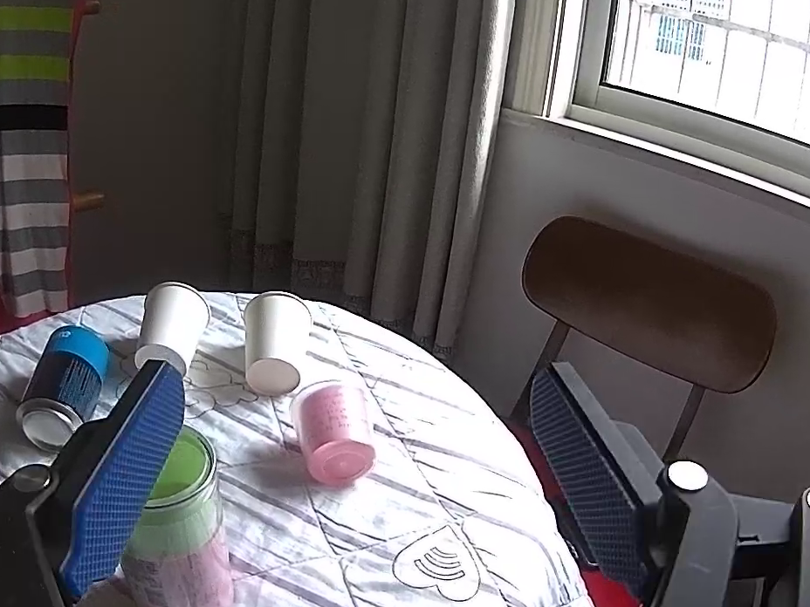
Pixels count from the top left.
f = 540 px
Find the true width of the small pink cup at (332, 430). (Unit: m) 0.056 m
How far is the small pink cup at (332, 430) from me, looking through this camera? (Unit: m) 0.378 m
how far away is the blue can at (61, 394) from the camera in this shot
(Unit: m) 0.362 m
